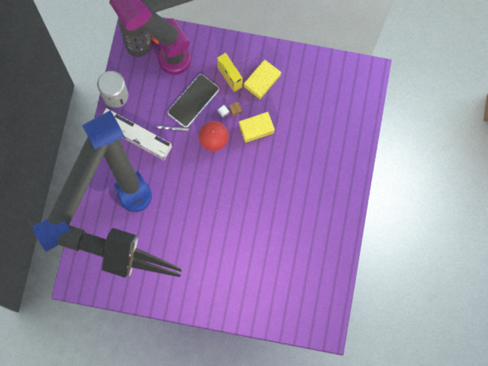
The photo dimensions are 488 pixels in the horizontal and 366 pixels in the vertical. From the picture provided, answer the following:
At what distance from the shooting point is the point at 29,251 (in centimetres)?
333.2

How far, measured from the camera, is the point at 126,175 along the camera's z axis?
2359mm

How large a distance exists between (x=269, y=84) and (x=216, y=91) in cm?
15.3

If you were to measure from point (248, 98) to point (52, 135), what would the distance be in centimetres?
98.3

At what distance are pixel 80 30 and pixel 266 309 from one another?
157.9cm

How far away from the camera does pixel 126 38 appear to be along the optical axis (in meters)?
2.56

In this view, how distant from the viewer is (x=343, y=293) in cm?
253.5

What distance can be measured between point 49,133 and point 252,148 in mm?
981

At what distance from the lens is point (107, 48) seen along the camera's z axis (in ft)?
11.76

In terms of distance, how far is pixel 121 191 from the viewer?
245.5 cm

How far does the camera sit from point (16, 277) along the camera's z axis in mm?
3219

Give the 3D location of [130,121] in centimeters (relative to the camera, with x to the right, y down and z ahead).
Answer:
(-31.6, -17.0, 259.5)

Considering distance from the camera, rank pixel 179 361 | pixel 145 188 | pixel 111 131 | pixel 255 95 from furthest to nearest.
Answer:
pixel 179 361 > pixel 255 95 > pixel 145 188 > pixel 111 131

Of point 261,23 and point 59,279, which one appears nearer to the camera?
point 59,279

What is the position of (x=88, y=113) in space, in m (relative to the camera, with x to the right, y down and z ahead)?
(-0.585, -0.263, 3.523)

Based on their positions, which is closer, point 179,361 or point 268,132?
point 268,132

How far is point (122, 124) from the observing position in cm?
259.2

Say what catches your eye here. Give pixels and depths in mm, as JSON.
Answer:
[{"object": "phone", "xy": [193, 101], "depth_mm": 2646}, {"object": "box", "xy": [229, 72], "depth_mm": 2591}]
